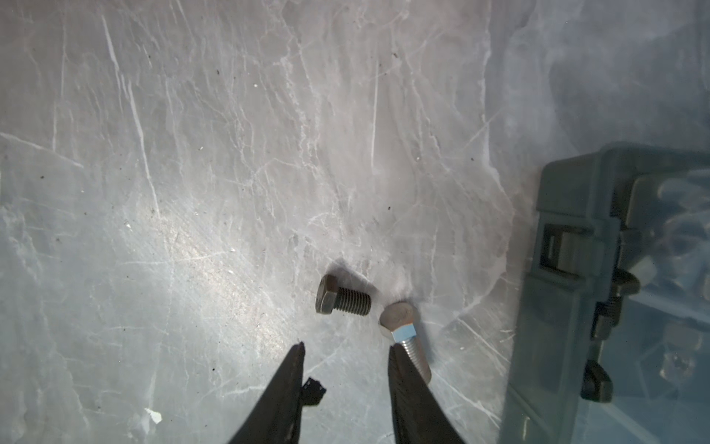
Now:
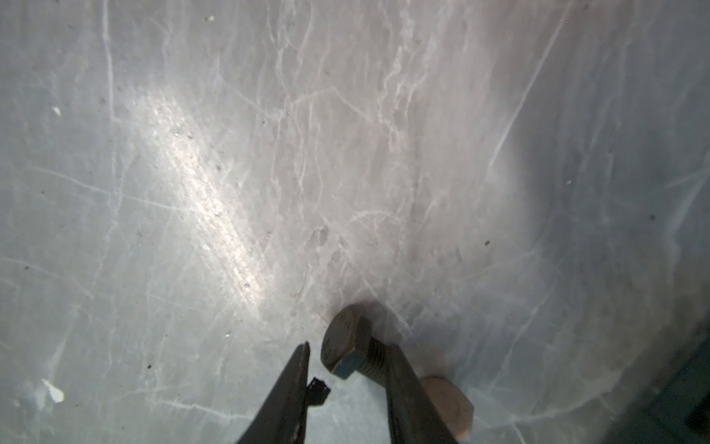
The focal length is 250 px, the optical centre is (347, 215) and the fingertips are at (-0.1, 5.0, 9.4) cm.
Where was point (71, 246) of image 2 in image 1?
[149, 304]
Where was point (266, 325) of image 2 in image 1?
[279, 310]
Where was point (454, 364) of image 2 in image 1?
[403, 290]
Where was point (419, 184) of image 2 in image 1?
[338, 190]
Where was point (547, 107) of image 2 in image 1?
[388, 126]
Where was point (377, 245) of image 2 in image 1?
[327, 233]
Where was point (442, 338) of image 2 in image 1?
[388, 276]
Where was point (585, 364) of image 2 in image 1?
[481, 259]
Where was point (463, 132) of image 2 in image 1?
[350, 154]
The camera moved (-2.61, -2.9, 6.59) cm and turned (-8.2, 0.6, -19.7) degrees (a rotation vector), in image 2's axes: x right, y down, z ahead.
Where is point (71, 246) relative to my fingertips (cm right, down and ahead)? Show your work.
In image 1: (149, 304)
Lens distortion: small
With the camera's turn undone = (149, 304) rotated by (8.2, -0.6, 19.7) degrees = (137, 196)
Disparity in x = 137 − 71 = 66 px
Pixels from centre = 137 − 347 = -210 px
Depth = (focal length × move right − pixels from centre × move ahead) / disparity = (250 × (-2.61) − (-210) × 6.59) / 66 = (-652.5 − (-1383.9)) / 66 = 731.4 / 66 = 11.1 cm
Right of the camera = (x − centre x) × depth / focal length = (71 − 347) × 11.1 / 250 = -12.3 cm
Down from the camera = (y − centre y) × depth / focal length = (246 − 215) × 11.1 / 250 = 1.4 cm
From the fingertips = (right, down, depth) − fingertips = (-12.3, 1.4, 11.1) − (-0.1, 5.0, 9.4) = (-12.2, -3.6, 1.7) cm
Is that point where the fingertips would close? no
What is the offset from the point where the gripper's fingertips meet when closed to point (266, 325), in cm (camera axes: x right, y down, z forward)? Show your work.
In image 1: (279, 310)
Lens distortion: small
With the camera's turn undone = (279, 310) rotated by (8.2, -0.6, 19.7) degrees = (257, 244)
Disparity in y = 244 − 325 = -81 px
Pixels from centre = 244 − 215 = 29 px
Depth = (focal length × move down − pixels from centre × move ahead) / disparity = (250 × (-2.9) − 29 × 6.59) / (-81) = (-725 − 191.11) / (-81) = -916.11 / (-81) = 11.3 cm
Right of the camera ≈ -3.7 cm
Down from the camera ≈ 4.7 cm
From the fingertips = (right, down, depth) − fingertips = (-3.7, 4.7, 11.3) − (-0.1, 5.0, 9.4) = (-3.6, -0.3, 1.9) cm
Is that point where the fingertips would close? no
